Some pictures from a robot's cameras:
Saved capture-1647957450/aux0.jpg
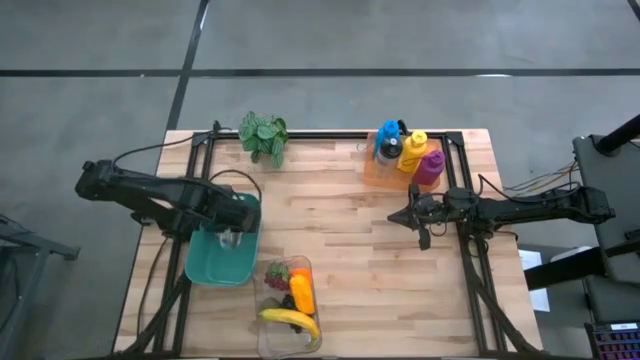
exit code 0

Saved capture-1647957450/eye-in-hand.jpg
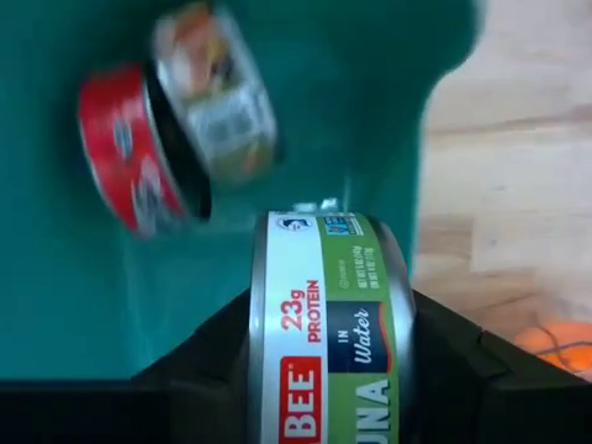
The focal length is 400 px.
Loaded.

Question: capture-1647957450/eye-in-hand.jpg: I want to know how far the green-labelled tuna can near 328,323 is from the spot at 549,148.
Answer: 10.6 inches

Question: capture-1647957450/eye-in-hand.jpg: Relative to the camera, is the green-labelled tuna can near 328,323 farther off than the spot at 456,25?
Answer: no

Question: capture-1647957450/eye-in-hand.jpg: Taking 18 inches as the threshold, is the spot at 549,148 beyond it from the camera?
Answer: no

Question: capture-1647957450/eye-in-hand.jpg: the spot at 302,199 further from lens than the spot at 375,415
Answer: yes

